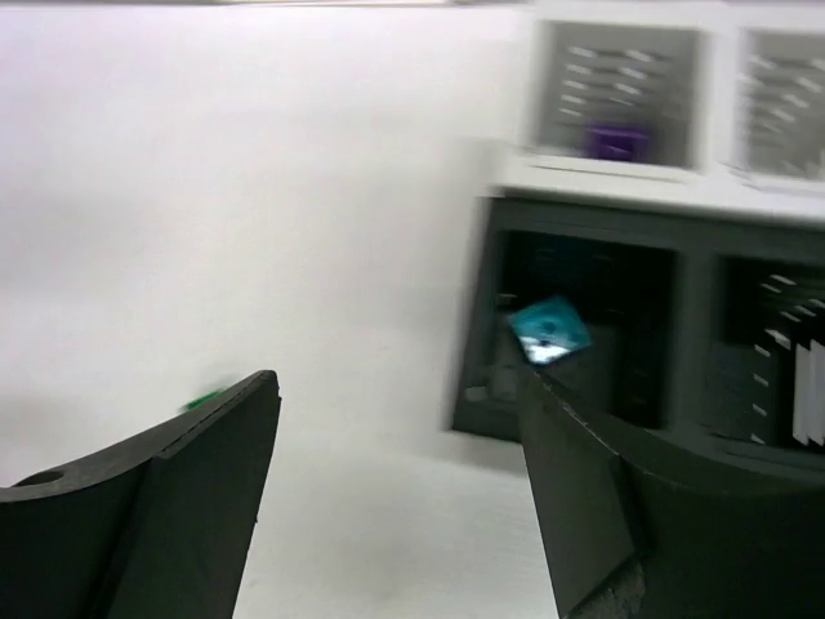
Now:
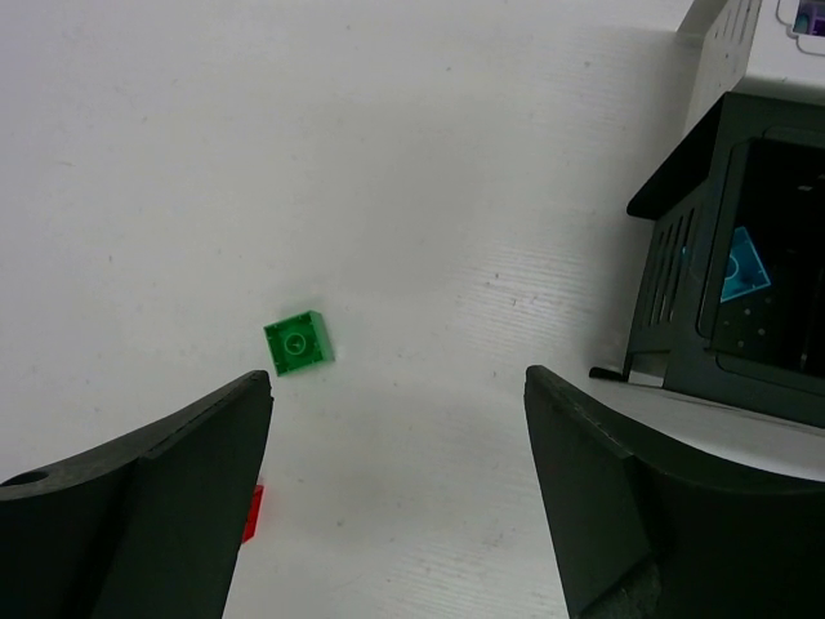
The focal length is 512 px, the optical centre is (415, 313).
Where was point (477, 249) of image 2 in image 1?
[365, 327]
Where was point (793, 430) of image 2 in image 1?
hidden
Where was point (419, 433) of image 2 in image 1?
[320, 495]
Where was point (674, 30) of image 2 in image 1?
[519, 137]
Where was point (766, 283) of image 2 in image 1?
[588, 341]
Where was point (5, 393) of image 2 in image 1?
out of view
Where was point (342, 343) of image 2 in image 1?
hidden
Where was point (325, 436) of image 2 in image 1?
hidden
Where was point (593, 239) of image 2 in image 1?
[462, 312]
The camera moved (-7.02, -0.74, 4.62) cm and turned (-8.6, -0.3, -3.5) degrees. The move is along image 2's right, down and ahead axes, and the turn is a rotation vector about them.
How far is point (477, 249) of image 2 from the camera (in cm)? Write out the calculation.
Same point in image 1: (365, 327)
Lens distortion: small
Without the rotation = (365, 327) rotated by (8.6, 0.3, 3.5) degrees = (369, 247)
Disparity in x = 369 - 477 = -108 px
Pixels from centre = 369 - 415 = -46 px
Depth = (focal length * move right - pixels from centre * move ahead) / disparity = (512 * (-7.02) - (-46) * 4.62) / (-108) = (-3594.24 - (-212.52)) / (-108) = -3381.72 / (-108) = 31.3 cm
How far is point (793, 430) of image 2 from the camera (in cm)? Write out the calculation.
Same point in image 1: hidden, so can't triangulate
Depth by eye ~ 27.8 cm
